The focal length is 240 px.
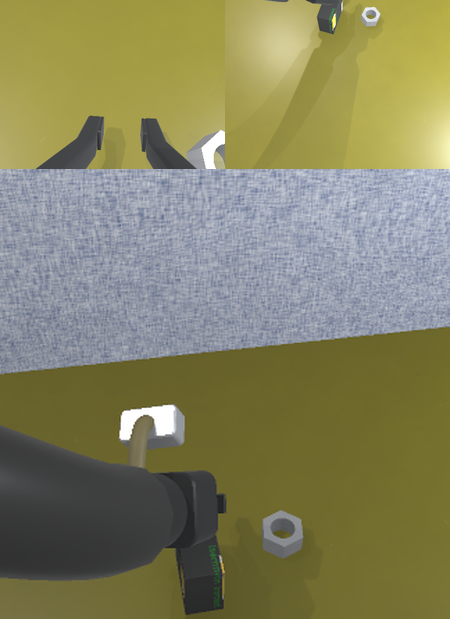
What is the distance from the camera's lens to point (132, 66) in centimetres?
19.2

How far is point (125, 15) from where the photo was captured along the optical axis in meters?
0.212

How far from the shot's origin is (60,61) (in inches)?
7.04

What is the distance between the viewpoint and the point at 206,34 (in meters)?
0.227

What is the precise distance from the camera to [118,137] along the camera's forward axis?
16.5 cm

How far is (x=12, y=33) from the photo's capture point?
0.589 feet

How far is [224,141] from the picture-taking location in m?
0.159

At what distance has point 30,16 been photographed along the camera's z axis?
189mm

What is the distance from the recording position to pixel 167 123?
178mm
